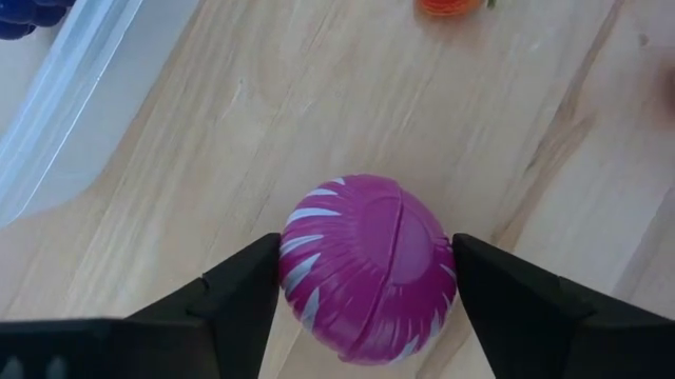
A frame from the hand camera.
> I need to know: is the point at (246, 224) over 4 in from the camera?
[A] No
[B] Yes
[B] Yes
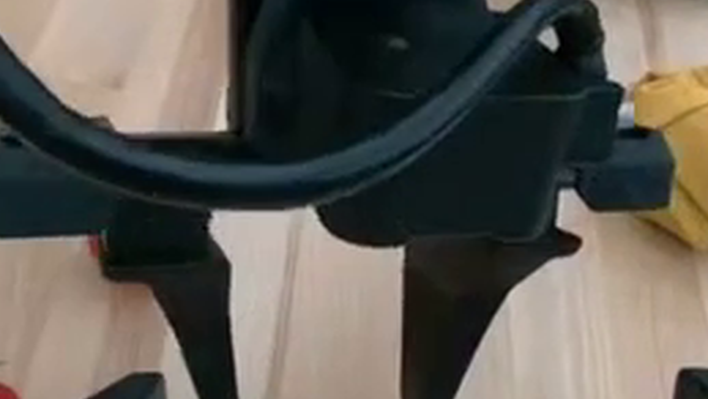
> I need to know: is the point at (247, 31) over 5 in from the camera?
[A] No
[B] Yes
[B] Yes
